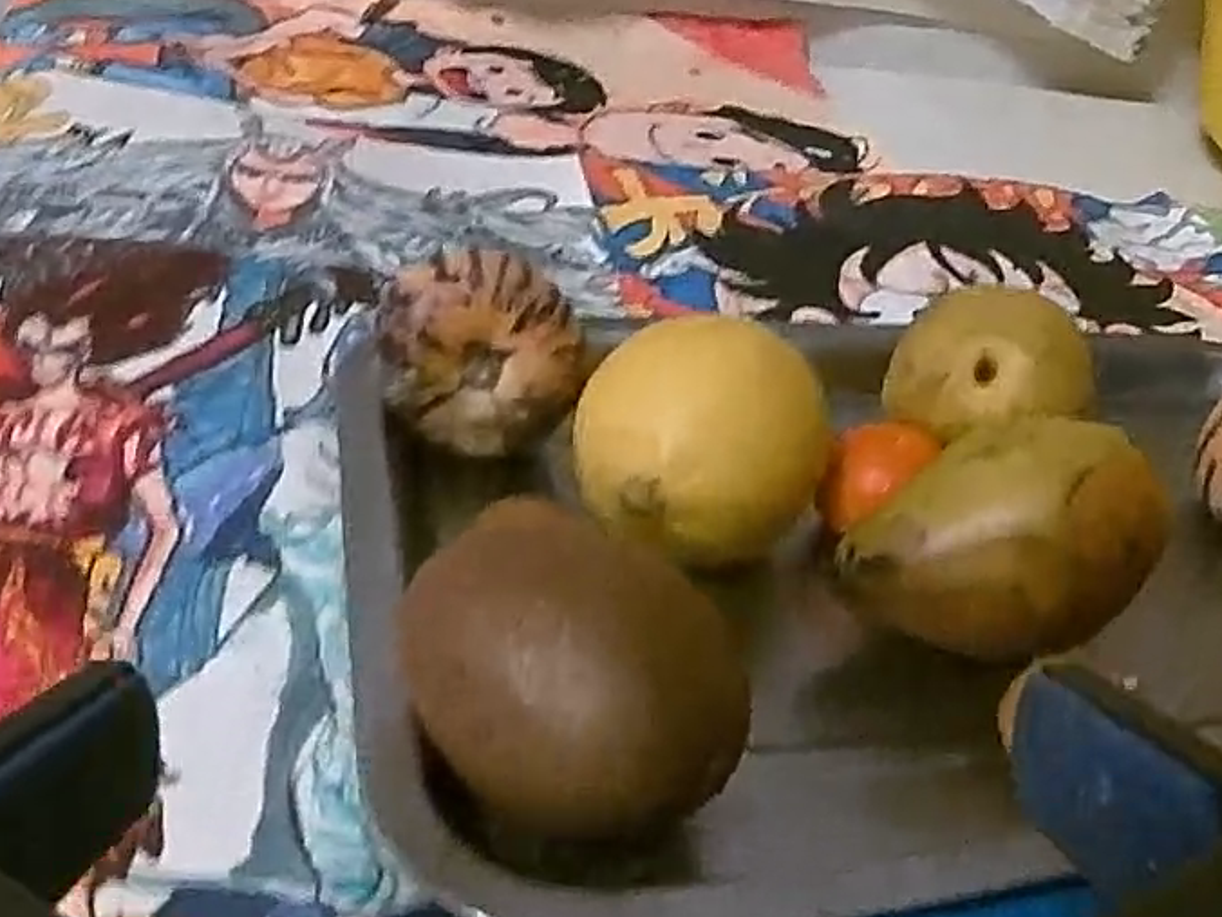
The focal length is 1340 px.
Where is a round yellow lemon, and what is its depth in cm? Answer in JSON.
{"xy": [698, 431], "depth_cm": 27.7}
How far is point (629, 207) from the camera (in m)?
0.468
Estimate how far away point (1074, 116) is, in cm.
65.0
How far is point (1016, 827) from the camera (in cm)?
23.9
